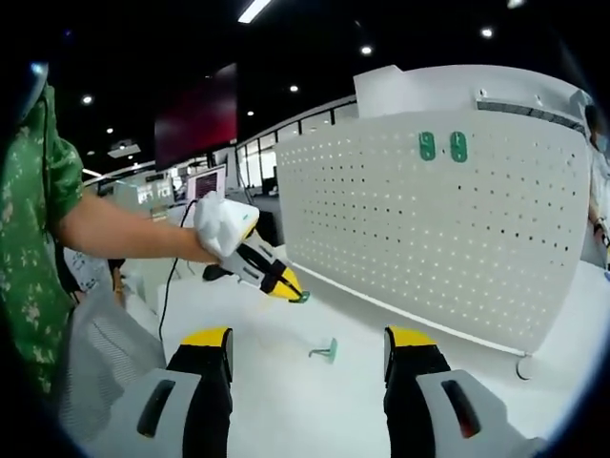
In the actual world, the point at (198, 118) is how far from the point at (268, 394)?
Options: 0.43 meters | 0.20 meters | 0.92 meters | 1.94 meters
0.92 meters
How far is the point at (198, 118) from me, looking through this camera?
Options: 0.64 meters | 0.29 meters
0.64 meters
Give me the depth of the point at (268, 394).
Options: 0.07 meters | 0.22 meters | 0.12 meters
0.22 meters
From where the camera stands, is the point at (244, 358) or the point at (405, 341) closer?
Options: the point at (244, 358) | the point at (405, 341)
the point at (405, 341)
Is the separation between the point at (242, 148) and the camera under 7 meters?
Options: Yes | No
Yes
